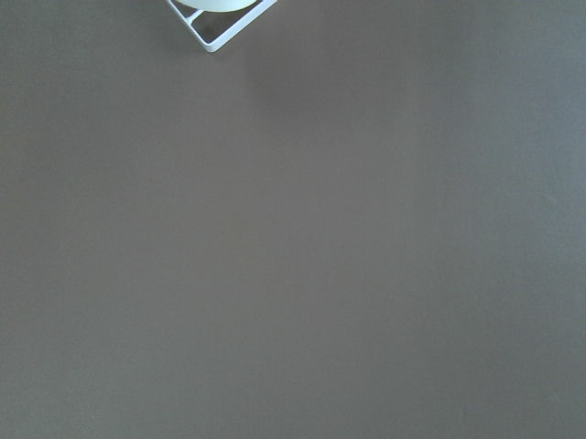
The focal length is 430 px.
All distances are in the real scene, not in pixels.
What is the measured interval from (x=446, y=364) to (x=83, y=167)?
31.8cm

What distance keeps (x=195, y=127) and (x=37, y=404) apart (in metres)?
0.245

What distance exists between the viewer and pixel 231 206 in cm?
32.5

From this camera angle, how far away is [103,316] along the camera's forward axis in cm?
32.5

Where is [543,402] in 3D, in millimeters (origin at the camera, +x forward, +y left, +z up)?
(337, -199, -144)

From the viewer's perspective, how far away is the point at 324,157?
1.071ft

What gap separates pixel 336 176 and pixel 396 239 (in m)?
0.067

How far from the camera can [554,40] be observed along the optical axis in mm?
331

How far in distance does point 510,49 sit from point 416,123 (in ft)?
0.306

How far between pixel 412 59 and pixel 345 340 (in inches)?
8.74

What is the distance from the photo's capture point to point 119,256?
1.064ft

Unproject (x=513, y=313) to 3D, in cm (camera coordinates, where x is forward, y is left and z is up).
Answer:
(33.5, -17.3, -7.2)

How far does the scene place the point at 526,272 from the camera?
335 mm

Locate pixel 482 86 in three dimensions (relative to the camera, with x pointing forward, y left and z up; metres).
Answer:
(0.331, -0.147, 0.106)

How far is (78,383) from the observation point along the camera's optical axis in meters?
0.325

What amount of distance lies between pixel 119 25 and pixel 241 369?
0.903 ft

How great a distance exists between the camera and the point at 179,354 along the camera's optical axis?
12.87 inches

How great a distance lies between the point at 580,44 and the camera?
13.04 inches
